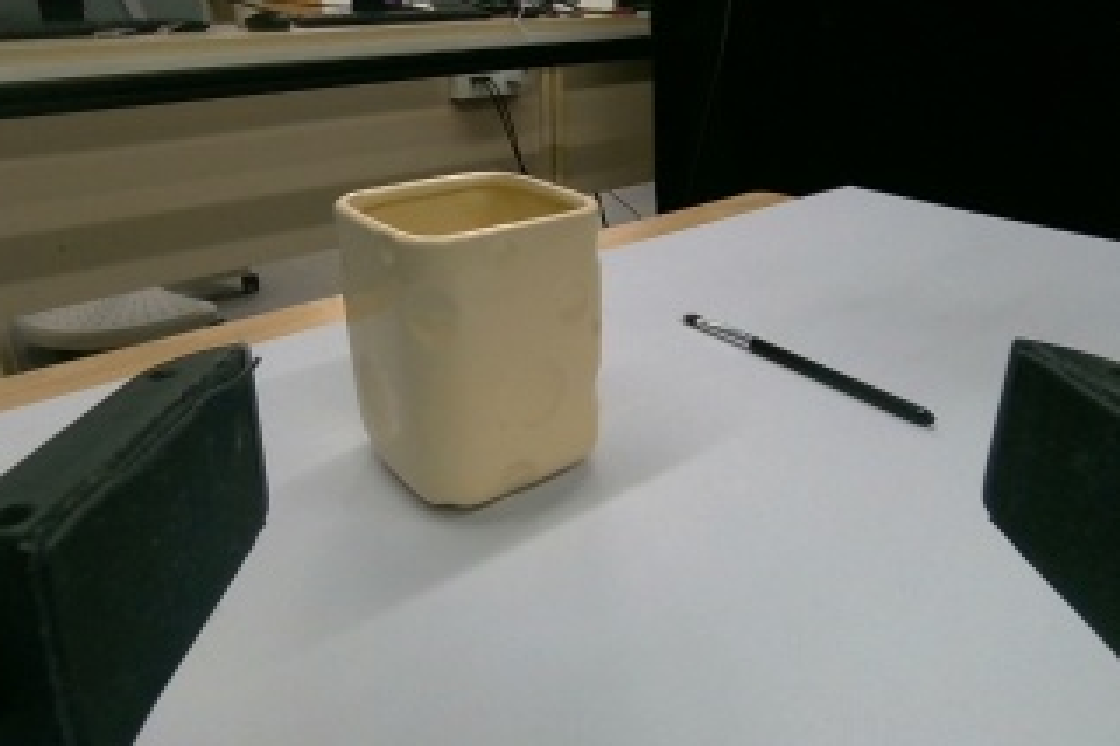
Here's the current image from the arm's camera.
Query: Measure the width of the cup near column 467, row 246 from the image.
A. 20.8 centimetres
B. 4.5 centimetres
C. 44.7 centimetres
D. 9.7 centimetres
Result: D. 9.7 centimetres
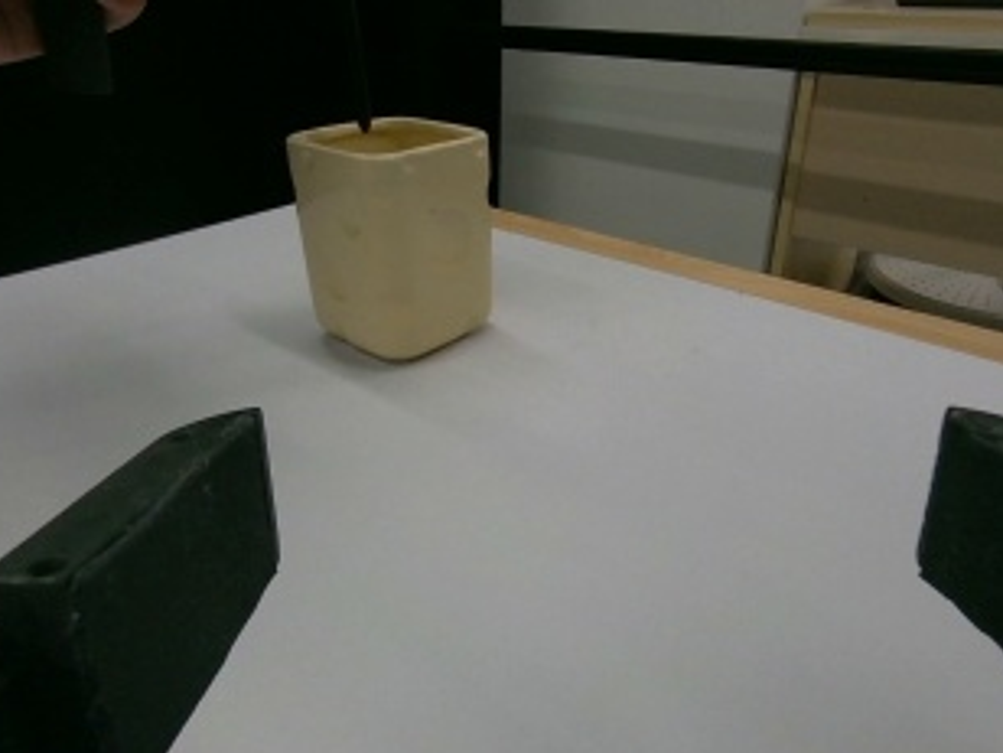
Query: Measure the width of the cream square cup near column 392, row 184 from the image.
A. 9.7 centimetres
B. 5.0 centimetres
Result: A. 9.7 centimetres
